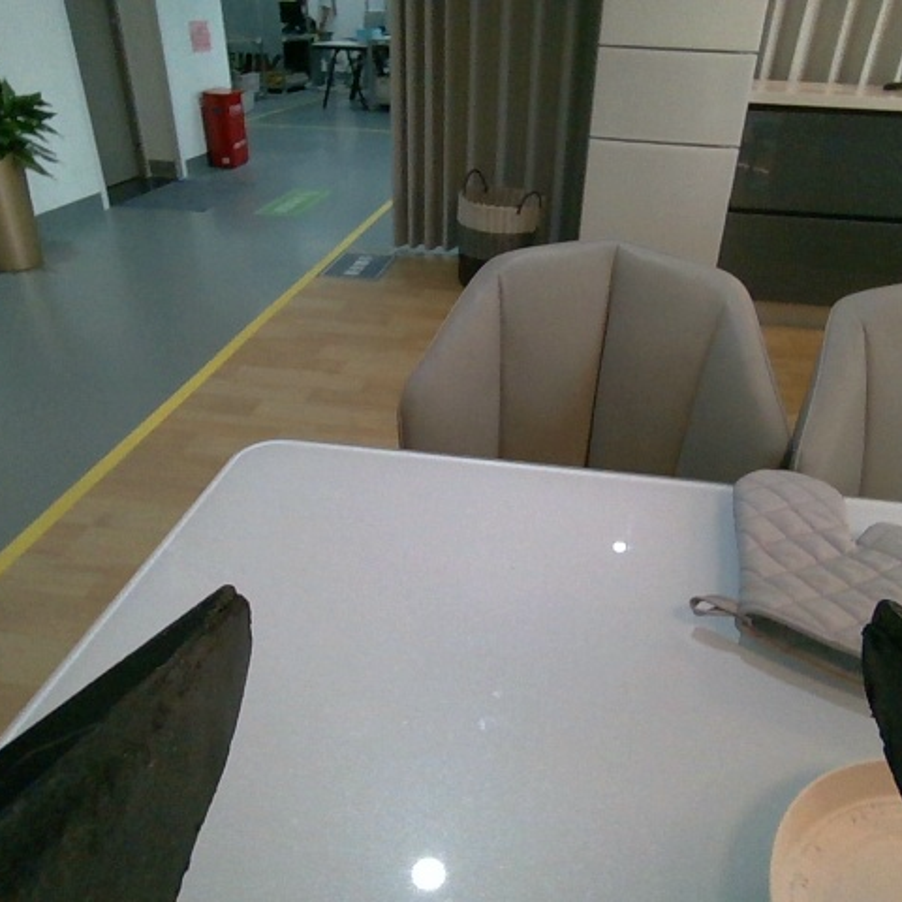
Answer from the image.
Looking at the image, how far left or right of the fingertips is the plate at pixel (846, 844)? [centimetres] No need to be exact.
20 centimeters to the right
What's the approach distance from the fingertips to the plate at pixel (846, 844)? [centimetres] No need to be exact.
18 centimeters
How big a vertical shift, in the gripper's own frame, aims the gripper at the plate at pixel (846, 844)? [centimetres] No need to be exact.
33 centimeters down
